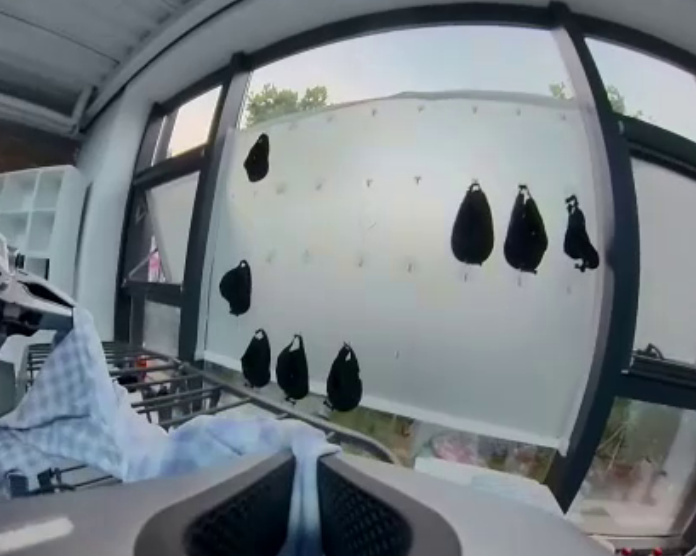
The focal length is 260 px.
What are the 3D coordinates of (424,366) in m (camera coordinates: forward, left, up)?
(0.837, -0.267, -0.292)

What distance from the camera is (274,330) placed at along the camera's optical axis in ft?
3.441

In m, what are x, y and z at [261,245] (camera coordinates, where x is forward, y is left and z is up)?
(1.128, 0.386, 0.154)

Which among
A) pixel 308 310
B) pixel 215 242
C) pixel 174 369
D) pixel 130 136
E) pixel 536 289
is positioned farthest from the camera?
pixel 130 136

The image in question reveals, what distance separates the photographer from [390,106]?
1005mm

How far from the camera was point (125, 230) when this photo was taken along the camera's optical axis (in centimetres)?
149.7

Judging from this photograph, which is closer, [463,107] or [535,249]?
[535,249]

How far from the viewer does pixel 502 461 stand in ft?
2.715

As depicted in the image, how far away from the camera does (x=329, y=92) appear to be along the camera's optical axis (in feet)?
3.714

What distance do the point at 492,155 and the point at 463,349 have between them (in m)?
0.671

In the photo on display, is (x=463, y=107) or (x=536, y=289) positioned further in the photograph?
(x=463, y=107)

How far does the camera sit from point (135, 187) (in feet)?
5.041

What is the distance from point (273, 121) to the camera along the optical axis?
120.6cm

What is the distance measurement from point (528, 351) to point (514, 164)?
0.617 metres

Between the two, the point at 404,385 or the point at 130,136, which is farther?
the point at 130,136

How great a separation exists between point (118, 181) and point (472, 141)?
7.131 feet

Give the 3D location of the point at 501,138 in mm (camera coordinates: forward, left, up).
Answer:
(846, -549, 507)

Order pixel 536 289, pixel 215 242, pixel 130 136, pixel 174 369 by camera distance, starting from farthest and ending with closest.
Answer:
pixel 130 136
pixel 215 242
pixel 536 289
pixel 174 369

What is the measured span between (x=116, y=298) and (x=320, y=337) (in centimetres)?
165.6

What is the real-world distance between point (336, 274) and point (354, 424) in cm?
60.4

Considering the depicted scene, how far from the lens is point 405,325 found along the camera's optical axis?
2.877 feet

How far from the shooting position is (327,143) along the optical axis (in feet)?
3.541

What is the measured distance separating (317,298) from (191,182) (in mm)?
1151
